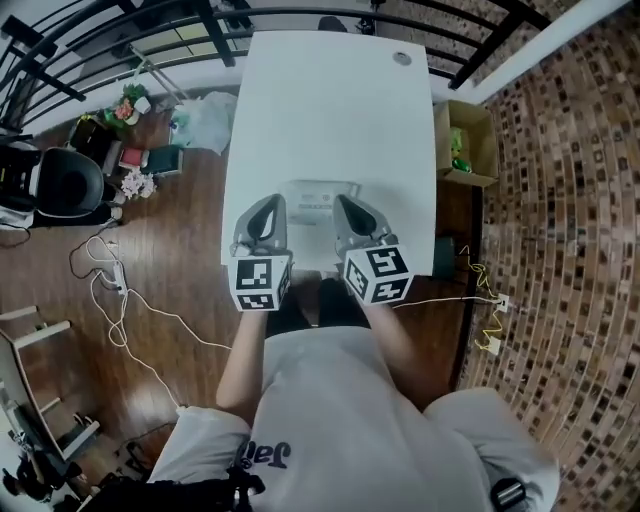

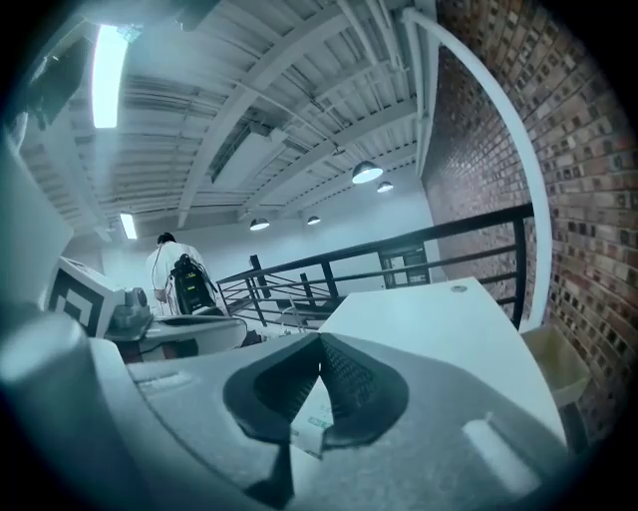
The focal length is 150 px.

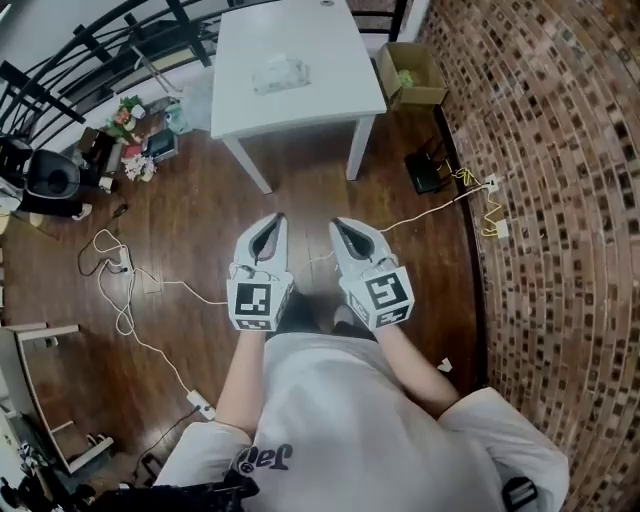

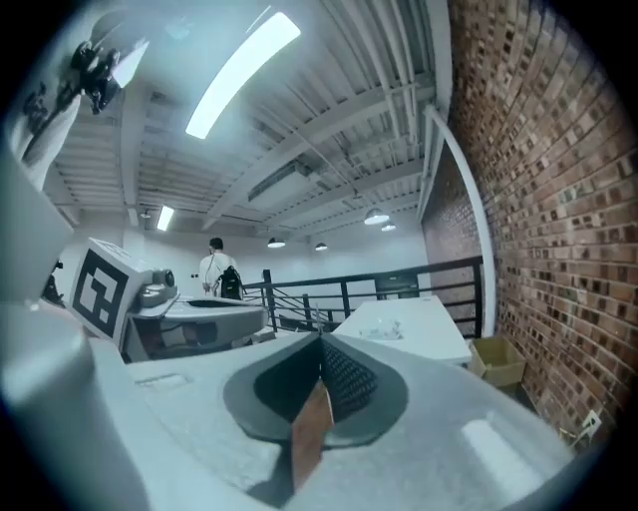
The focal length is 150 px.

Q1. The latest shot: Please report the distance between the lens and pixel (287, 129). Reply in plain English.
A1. Pixel (287, 129) appears at a camera distance of 1.67 meters.

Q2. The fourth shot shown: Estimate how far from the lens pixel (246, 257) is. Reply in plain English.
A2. The camera sees pixel (246, 257) at a depth of 4.91 meters.

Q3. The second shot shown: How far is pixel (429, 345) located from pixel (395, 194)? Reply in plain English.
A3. Pixel (395, 194) lies at a distance from pixel (429, 345) of about 6.10 meters.

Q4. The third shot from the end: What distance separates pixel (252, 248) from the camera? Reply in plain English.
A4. Along the camera's viewing axis, pixel (252, 248) is 4.94 meters out.

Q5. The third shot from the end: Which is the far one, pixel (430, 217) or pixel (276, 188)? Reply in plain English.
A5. Of the two, pixel (430, 217) and pixel (276, 188), the farther is pixel (430, 217).

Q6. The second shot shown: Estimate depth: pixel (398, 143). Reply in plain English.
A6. The camera is separated from pixel (398, 143) by 3.09 meters.

